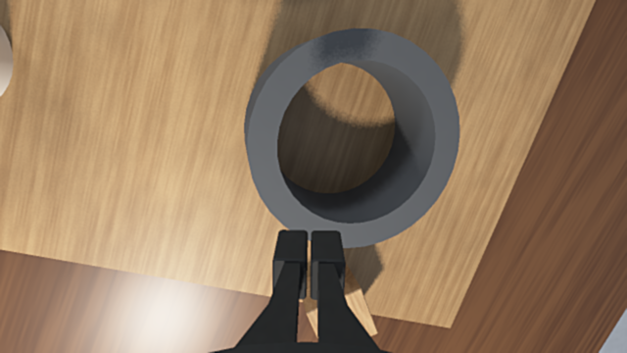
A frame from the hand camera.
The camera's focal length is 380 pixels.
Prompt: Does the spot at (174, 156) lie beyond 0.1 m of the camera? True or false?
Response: true

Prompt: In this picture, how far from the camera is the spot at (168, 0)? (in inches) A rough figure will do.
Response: Depth: 7 in.

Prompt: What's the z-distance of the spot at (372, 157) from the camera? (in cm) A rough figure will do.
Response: About 23 cm from the camera.

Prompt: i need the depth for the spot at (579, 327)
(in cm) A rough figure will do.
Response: Estimated at 31 cm.

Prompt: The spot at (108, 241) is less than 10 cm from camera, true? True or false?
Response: false

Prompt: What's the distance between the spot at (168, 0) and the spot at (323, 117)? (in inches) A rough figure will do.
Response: Around 4 in, point to point.

